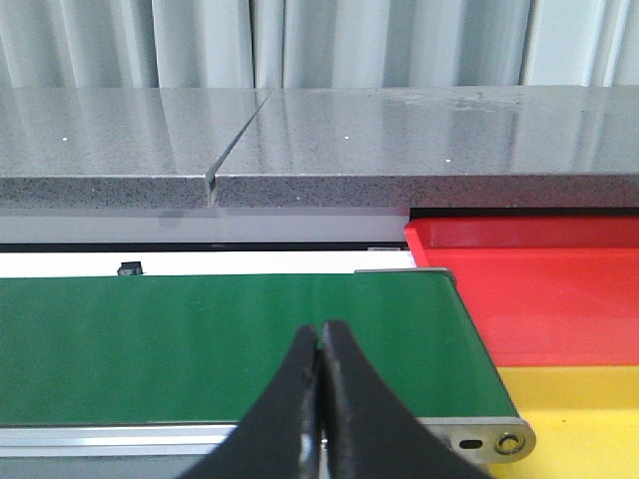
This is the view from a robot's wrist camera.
**Question:** From the wrist camera, does the red tray @ (x=549, y=284) show up left or right of the gripper? Answer in JSON.
**Answer:** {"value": "right"}

**Question:** What lateral and vertical jog brings the TCP onto the line toward the yellow tray @ (x=582, y=409)? (Unit: cm) Answer in JSON. Count left and down as positive.
**Answer:** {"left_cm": -17.6, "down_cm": 15.9}

**Question:** Estimate depth: the red tray @ (x=549, y=284). (Unit: cm) Answer in JSON.
**Answer:** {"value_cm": 48.6}

**Question:** So how far away from us is the yellow tray @ (x=582, y=409) in this picture? (Unit: cm) Answer in JSON.
**Answer:** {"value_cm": 33.1}

